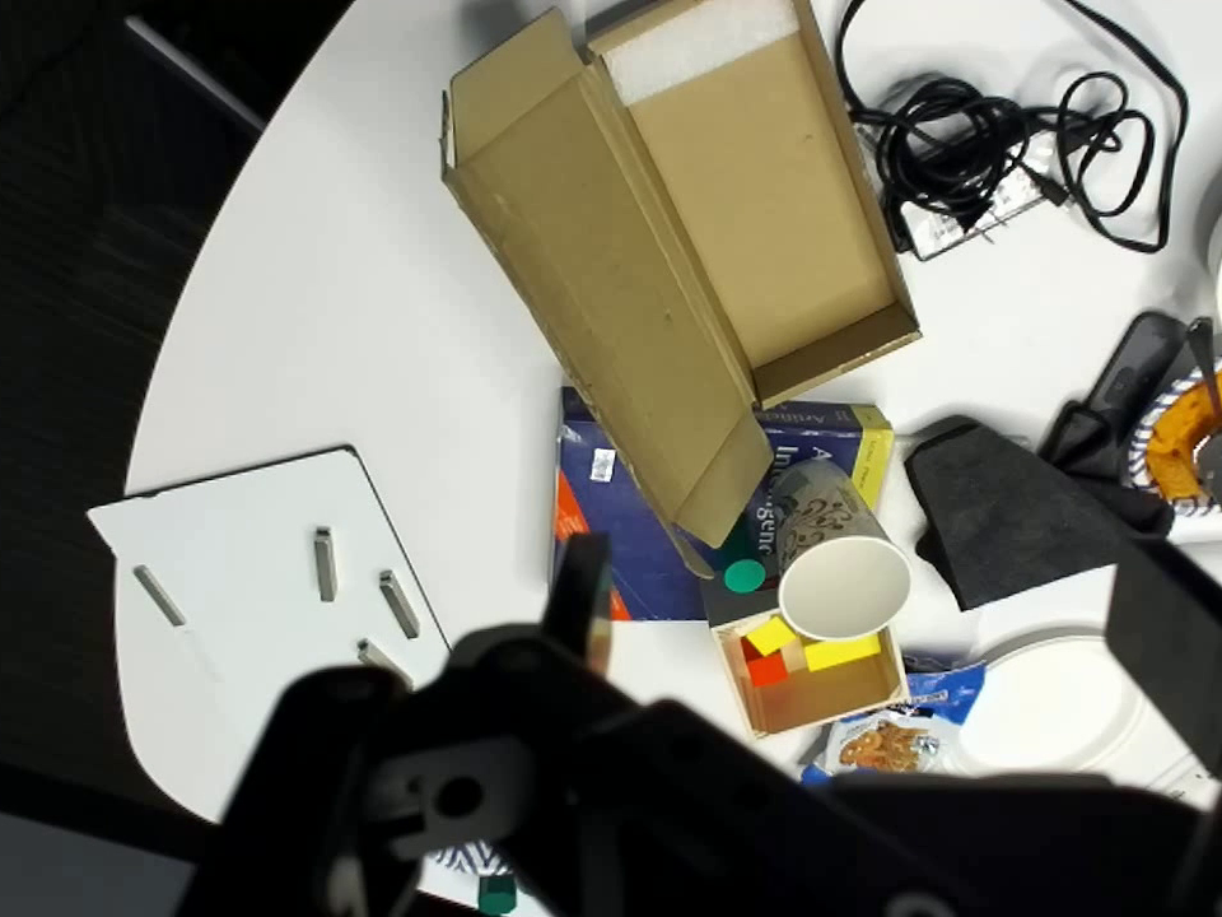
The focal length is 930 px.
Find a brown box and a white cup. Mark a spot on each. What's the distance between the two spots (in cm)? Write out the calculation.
Brown box: pixel (676, 218), depth ~ 60.7 cm
White cup: pixel (845, 568), depth ~ 59.7 cm
Offset in the image plane ~ 25.1 cm
Depth offset = 60.7 - 59.7 = 1.0 cm
Straight-line distance = sqrt(offset in the image plane**2 + depth offset**2) = sqrt(25.1**2 + 1.0**2) = 25.1 cm
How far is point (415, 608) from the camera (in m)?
0.77
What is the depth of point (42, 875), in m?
1.81
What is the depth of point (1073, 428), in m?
0.72
